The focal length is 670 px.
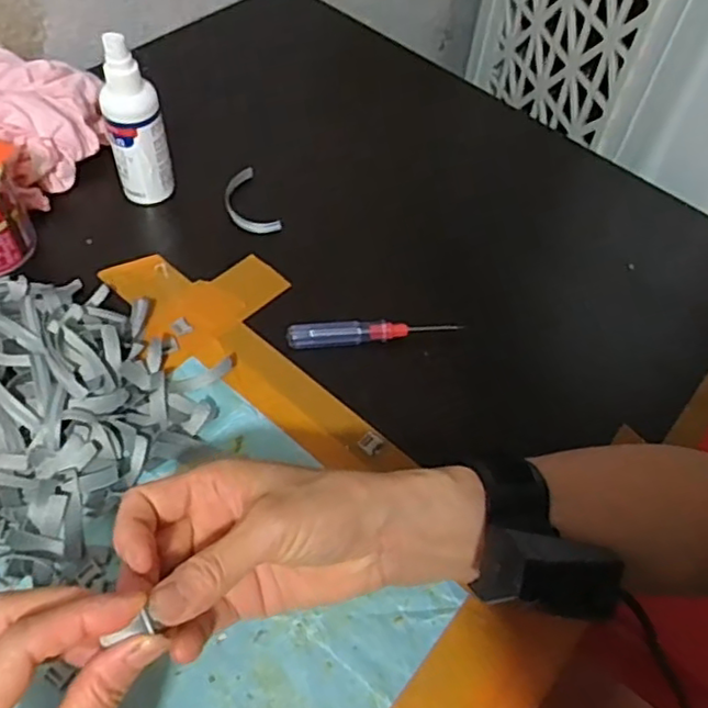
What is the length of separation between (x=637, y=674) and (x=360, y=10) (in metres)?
0.835

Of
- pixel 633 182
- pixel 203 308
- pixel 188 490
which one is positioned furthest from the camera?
pixel 633 182

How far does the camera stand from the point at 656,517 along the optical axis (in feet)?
1.108

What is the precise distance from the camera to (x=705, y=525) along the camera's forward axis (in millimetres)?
331

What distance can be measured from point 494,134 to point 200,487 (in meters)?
0.502

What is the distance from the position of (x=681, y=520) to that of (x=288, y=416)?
23.1 centimetres

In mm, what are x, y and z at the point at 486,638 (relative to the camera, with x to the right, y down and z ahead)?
(72, 154, 370)

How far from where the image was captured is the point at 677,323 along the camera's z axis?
0.530 meters

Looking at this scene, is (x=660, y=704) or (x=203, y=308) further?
(x=660, y=704)

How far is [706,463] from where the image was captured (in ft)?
1.136

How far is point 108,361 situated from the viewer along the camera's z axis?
421 mm

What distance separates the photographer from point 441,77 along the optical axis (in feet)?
2.273

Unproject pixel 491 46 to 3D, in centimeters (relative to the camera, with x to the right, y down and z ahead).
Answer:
(19.6, -43.9, 94.4)

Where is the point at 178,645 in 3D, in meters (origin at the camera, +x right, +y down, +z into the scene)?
(-0.071, 0.118, 0.278)

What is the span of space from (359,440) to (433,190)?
40.2cm

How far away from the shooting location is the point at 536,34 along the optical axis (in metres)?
0.823

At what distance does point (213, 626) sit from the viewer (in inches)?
12.18

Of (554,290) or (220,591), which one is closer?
(220,591)

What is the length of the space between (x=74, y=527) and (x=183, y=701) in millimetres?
113

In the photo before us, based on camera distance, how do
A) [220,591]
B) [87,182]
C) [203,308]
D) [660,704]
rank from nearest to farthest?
[220,591], [203,308], [87,182], [660,704]

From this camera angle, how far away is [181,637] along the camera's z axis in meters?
0.281

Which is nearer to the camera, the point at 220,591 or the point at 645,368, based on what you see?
the point at 220,591

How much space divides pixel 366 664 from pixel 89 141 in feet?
1.410
